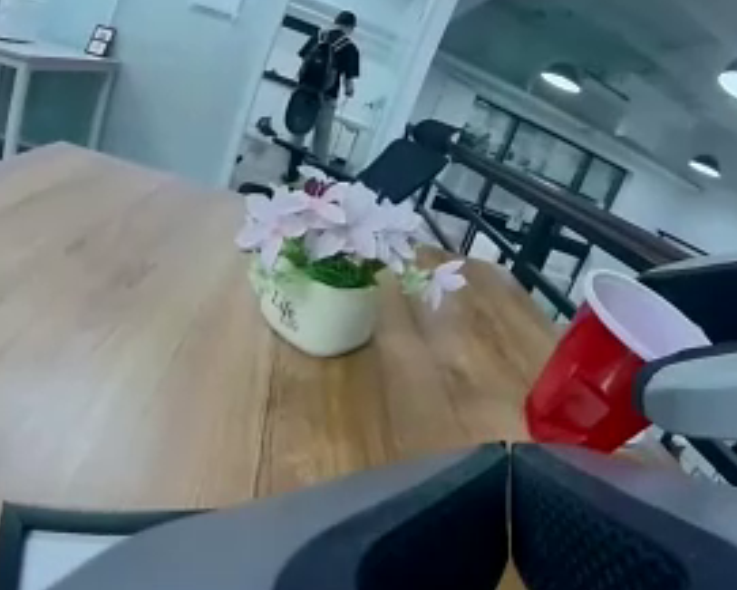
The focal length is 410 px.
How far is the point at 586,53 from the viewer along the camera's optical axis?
4.308 m

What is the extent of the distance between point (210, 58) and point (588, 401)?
317.7 centimetres

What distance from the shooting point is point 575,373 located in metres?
0.144

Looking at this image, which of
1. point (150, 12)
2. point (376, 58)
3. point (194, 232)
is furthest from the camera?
point (376, 58)

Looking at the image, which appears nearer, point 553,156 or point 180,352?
point 180,352

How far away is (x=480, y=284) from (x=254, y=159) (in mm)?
2961

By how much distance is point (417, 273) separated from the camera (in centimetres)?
41.3

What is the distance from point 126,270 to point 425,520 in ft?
1.637

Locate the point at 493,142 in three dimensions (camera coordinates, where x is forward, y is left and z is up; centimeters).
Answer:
(526.1, -166.2, 213.1)

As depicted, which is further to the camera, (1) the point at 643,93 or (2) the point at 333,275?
(1) the point at 643,93

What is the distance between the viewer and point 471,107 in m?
5.186

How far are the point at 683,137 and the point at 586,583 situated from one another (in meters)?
6.259

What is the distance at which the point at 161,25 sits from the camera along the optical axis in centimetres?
245.9

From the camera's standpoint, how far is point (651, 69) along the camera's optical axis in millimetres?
3856

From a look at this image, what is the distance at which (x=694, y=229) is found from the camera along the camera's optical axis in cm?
438.0

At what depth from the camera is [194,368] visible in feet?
1.260

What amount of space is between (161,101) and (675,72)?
5393mm

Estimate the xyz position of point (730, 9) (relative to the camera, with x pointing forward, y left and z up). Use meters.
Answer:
(2.109, -2.978, 2.524)

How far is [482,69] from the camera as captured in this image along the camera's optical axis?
4.829m

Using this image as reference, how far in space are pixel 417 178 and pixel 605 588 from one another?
6.208 feet

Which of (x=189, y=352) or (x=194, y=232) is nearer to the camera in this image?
(x=189, y=352)

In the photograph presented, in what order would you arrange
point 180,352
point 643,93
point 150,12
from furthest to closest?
point 643,93 > point 150,12 > point 180,352

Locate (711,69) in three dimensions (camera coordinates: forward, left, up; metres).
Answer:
(3.088, -3.701, 2.565)
